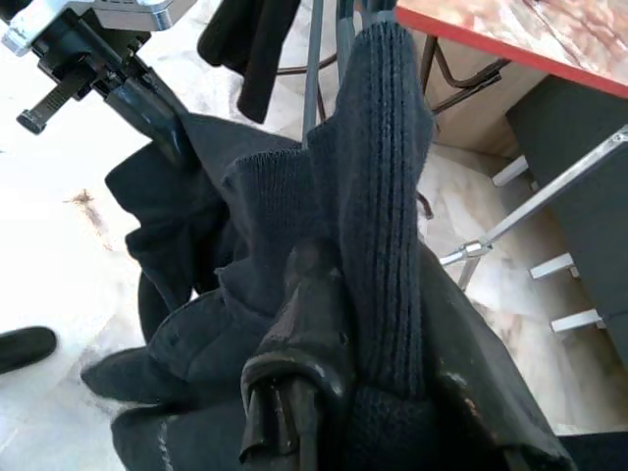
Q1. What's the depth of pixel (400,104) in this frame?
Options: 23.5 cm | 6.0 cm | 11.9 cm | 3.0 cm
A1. 6.0 cm

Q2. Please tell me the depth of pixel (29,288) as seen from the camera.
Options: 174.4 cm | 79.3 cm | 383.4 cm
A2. 79.3 cm

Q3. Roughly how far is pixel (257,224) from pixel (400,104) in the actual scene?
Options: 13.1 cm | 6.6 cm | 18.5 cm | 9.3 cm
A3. 6.6 cm

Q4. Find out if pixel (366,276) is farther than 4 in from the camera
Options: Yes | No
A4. No

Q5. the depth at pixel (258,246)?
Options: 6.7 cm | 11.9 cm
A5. 11.9 cm

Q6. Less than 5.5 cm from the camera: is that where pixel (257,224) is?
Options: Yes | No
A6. No

